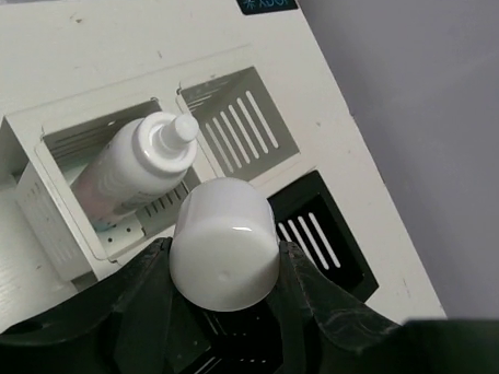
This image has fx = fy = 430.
1. Would lifting the white-capped bottle at 135,163 straight up in the picture leave it on the left side of the image?
Yes.
2. If the camera had to face the white-capped bottle at 135,163 squarely, which way would it rotate, left or right?
Left.
